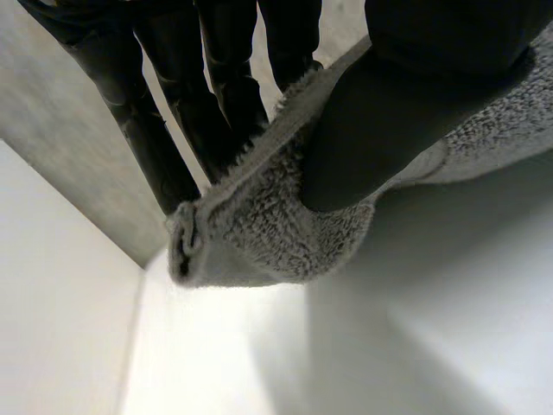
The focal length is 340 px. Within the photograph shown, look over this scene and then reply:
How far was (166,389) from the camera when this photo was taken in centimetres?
33.3

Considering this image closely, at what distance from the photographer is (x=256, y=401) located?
0.255 meters

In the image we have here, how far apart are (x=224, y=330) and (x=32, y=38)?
584 mm

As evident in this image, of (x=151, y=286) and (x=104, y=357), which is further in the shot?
(x=151, y=286)

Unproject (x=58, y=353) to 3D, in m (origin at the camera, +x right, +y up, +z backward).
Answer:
(-0.233, -0.152, -0.357)

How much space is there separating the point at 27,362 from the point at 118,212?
1.251 feet

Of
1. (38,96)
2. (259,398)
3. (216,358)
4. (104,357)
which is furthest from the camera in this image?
(38,96)

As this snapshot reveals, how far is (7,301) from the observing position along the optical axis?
354 millimetres

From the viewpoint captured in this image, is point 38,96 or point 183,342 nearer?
point 183,342

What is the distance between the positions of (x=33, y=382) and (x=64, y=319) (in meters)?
0.093

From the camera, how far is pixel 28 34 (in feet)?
1.837

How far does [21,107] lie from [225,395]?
0.601 meters

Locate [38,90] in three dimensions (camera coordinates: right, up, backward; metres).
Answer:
(-0.414, 0.208, -0.583)

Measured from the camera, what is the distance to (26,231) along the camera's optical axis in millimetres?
456

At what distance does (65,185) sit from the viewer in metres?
0.630

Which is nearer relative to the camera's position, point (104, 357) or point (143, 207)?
point (104, 357)

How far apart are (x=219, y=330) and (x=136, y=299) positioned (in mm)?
277

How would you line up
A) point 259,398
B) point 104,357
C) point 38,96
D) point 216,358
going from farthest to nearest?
point 38,96 → point 104,357 → point 216,358 → point 259,398

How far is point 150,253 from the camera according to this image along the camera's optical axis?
2.311 ft

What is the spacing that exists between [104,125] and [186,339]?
0.444m

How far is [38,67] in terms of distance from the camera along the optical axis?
0.575 meters

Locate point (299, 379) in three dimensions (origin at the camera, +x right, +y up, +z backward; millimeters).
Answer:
(16, -126, -250)

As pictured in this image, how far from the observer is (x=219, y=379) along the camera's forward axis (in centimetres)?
29.7
